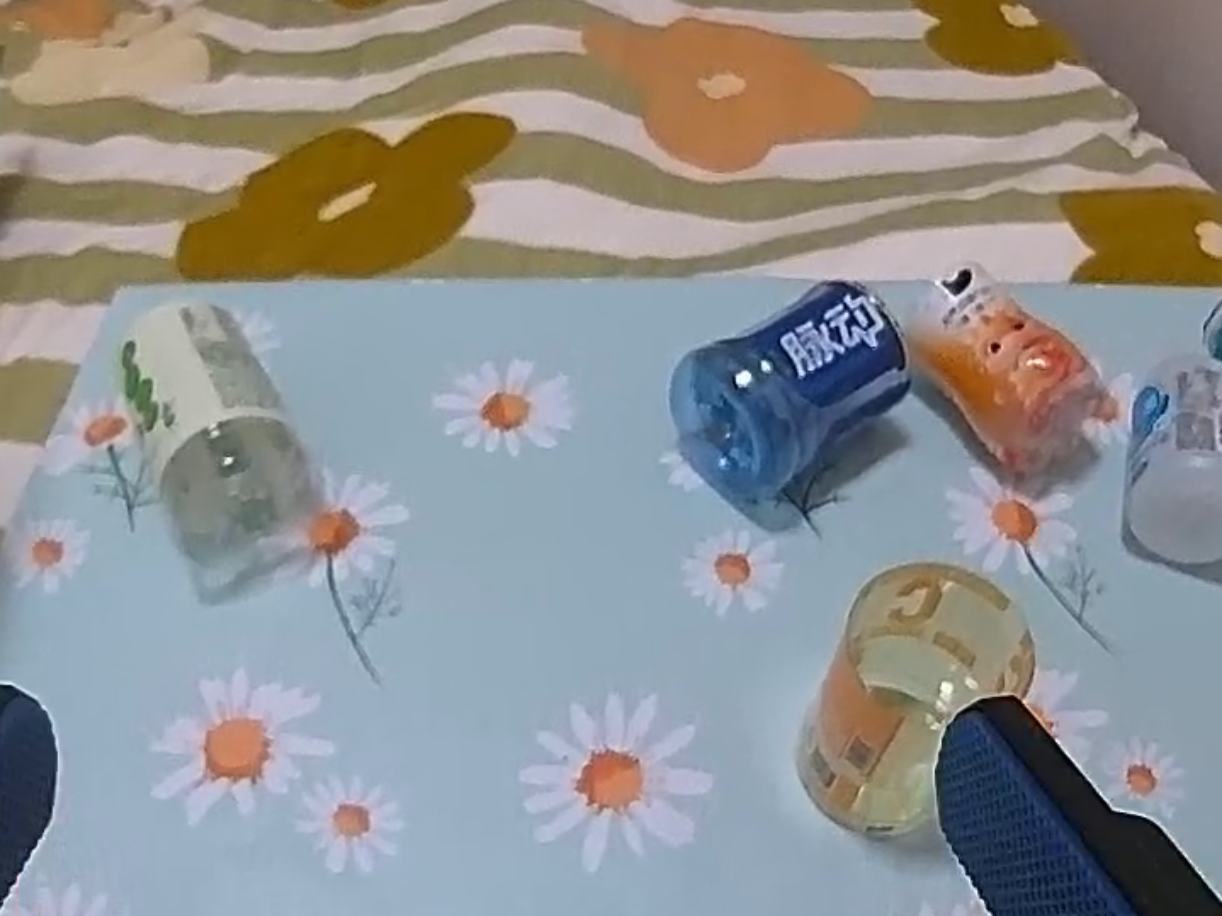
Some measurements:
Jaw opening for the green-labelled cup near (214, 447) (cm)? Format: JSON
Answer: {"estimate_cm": 5.7}
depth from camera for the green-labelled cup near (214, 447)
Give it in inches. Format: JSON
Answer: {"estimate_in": 15.2}
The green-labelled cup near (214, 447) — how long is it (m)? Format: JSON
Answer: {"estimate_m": 0.121}
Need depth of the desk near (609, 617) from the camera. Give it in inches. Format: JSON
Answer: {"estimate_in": 15.4}
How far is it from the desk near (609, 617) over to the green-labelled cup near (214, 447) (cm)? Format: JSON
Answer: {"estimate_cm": 16.2}
